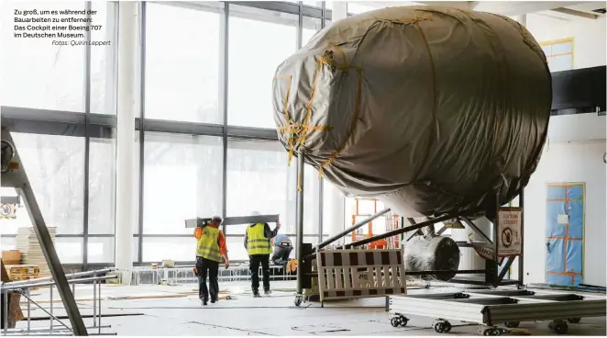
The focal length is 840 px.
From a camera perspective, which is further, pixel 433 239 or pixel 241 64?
pixel 241 64

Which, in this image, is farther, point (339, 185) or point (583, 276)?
point (583, 276)

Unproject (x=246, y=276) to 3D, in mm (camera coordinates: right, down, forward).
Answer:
(-1739, 3241, 25375)

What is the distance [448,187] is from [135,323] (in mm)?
5542

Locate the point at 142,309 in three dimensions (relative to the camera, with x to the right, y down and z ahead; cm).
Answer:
(-304, 264, 1580)

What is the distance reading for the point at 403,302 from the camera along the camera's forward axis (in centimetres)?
1274

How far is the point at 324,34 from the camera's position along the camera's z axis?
10.6 metres

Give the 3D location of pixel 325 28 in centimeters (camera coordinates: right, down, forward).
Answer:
(29, -182, 1080)

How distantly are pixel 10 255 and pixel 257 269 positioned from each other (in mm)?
6840

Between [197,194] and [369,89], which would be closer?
[369,89]

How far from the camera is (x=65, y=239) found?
76.6 ft

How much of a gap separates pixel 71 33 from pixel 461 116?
1669 cm

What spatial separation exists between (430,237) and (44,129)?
14000mm

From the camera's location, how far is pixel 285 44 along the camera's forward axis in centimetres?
2800

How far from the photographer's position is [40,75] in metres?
23.4

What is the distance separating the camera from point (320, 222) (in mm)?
28297

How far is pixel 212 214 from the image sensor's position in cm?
2620

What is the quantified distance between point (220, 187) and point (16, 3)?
807 cm

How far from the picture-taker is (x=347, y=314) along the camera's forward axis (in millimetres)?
14758

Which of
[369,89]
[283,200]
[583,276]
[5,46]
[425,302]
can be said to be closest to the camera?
[369,89]

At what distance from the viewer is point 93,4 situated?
79.0ft

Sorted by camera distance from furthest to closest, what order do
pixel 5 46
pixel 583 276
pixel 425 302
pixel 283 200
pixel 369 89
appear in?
pixel 283 200
pixel 5 46
pixel 583 276
pixel 425 302
pixel 369 89

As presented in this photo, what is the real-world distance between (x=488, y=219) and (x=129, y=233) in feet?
43.4
